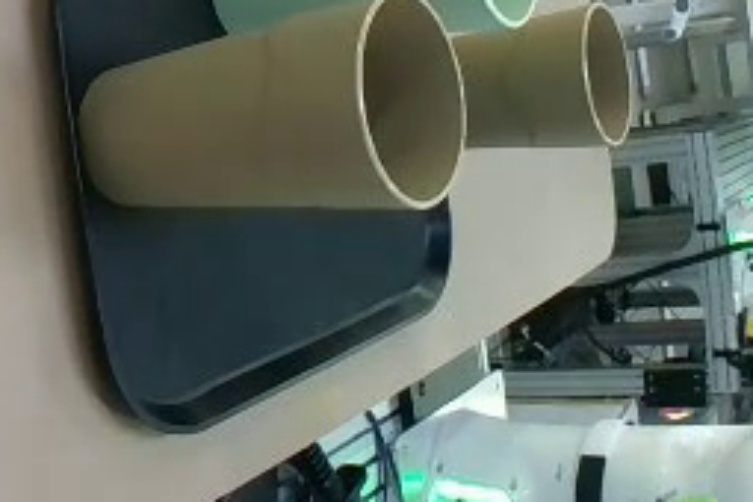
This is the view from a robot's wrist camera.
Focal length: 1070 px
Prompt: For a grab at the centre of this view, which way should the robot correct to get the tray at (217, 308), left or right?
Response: left

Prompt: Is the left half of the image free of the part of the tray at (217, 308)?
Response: no

